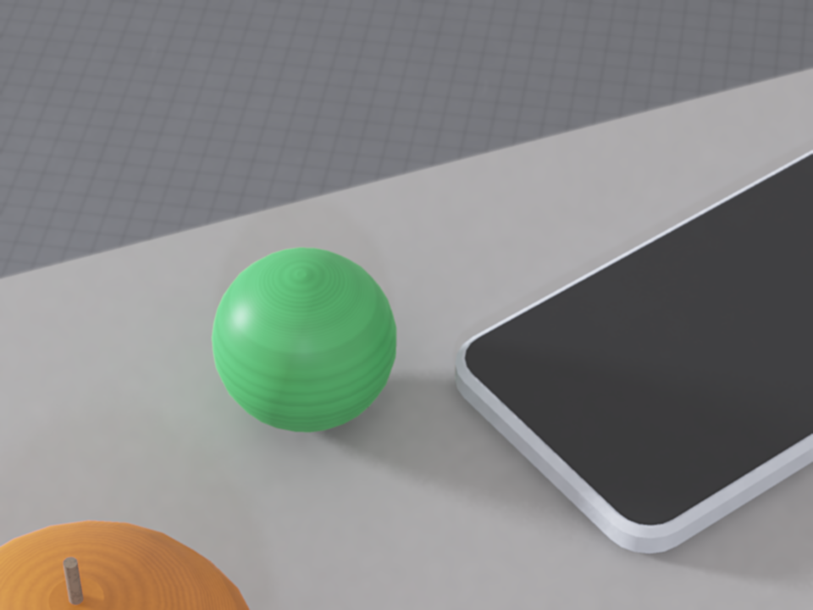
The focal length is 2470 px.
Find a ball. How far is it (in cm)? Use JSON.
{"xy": [304, 340], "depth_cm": 51.2}
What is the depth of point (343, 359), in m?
0.515
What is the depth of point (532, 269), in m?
0.576
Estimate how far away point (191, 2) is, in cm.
232.2
